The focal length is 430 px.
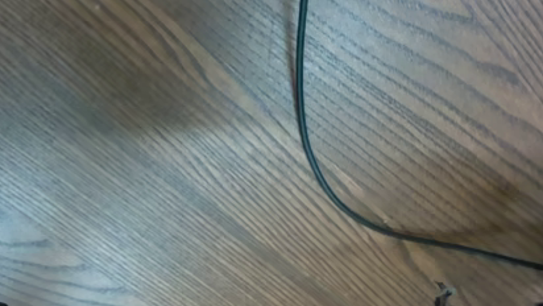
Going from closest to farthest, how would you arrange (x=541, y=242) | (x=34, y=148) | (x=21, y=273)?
(x=34, y=148) → (x=21, y=273) → (x=541, y=242)

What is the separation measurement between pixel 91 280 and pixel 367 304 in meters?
0.207

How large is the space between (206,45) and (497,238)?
257mm

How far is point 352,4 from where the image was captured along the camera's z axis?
258mm

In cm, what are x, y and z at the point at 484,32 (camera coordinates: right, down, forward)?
(12.9, -7.3, 27.9)

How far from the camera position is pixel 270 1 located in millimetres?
248

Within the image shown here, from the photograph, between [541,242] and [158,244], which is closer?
[158,244]

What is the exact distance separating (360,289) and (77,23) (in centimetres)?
26.7

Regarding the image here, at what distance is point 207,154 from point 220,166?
1.2 centimetres

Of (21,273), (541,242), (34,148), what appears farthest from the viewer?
(541,242)

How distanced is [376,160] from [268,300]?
0.423 ft

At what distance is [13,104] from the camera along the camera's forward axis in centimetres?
23.7

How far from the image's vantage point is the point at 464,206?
0.320m

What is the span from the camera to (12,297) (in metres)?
0.277

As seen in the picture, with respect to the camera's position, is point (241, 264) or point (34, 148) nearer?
point (34, 148)

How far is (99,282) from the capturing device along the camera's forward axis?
0.286m

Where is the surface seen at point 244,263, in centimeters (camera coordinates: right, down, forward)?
(-2.0, 7.9, 30.2)

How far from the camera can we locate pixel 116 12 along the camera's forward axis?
23.3cm

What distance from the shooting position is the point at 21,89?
23.6 centimetres

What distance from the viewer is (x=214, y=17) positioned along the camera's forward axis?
0.245 metres

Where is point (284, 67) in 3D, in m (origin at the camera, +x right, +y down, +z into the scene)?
(0.007, -0.051, 0.262)

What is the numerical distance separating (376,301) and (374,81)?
0.560 ft
